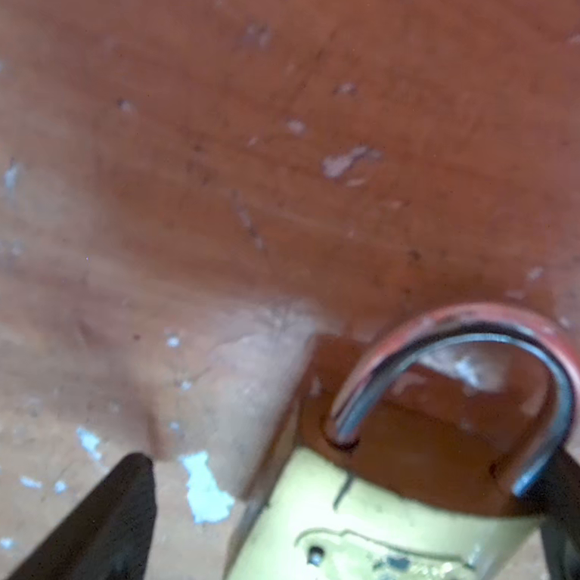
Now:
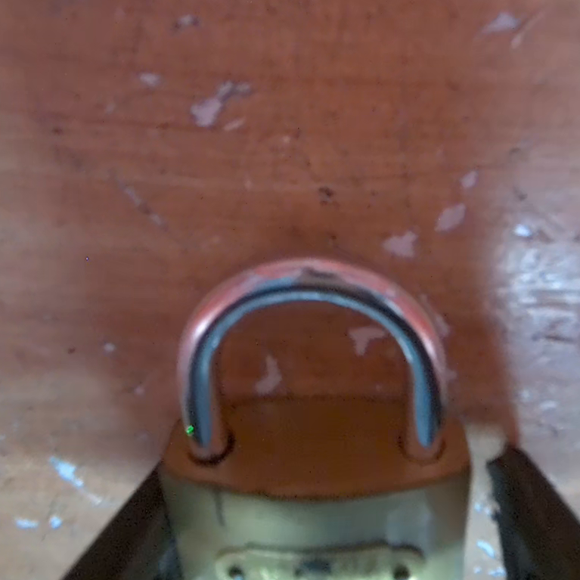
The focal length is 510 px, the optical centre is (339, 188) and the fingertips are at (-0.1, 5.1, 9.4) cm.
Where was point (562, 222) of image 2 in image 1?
out of view
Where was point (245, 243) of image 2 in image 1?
[329, 281]
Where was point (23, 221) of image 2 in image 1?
[134, 216]
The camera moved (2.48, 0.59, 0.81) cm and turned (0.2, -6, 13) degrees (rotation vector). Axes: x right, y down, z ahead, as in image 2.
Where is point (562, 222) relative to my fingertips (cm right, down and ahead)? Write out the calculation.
Same point in image 1: out of view, so can't triangulate
Depth by eye ≈ 7.5 cm
Right of the camera = (x − centre x) × depth / focal length = (562 − 339) × 7.5 / 510 = 3.3 cm
Down from the camera = (y − centre y) × depth / focal length = (222 − 188) × 7.5 / 510 = 0.5 cm
Offset = (right, down, depth) − fingertips = (3.3, 0.5, 7.5) − (-0.1, 5.1, 9.4) = (3.4, -4.6, -1.9) cm
Would closing now pinch that exact spot? no
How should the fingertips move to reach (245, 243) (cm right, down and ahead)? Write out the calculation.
Same point in image 1: (329, 281)
Lens distortion: small
Corrected for the turn = (329, 281) rotated by (-0.2, 6, -13) degrees = (404, 277)
Shift in x = 404 − 245 = 159 px
Pixels from centre = 404 − 339 = 65 px
Depth = (focal length × move right − pixels from centre × move ahead) / shift = (510 × 2.48 − 65 × 0.81) / 159 = (1264.8 − 52.65) / 159 = 1212.15 / 159 = 7.6 cm
Right of the camera = (x − centre x) × depth / focal length = (245 − 339) × 7.6 / 510 = -1.4 cm
Down from the camera = (y − centre y) × depth / focal length = (243 − 188) × 7.6 / 510 = 0.8 cm
Offset = (right, down, depth) − fingertips = (-1.4, 0.8, 7.6) − (-0.1, 5.1, 9.4) = (-1.3, -4.3, -1.8) cm
Would closing now pinch that exact spot? no
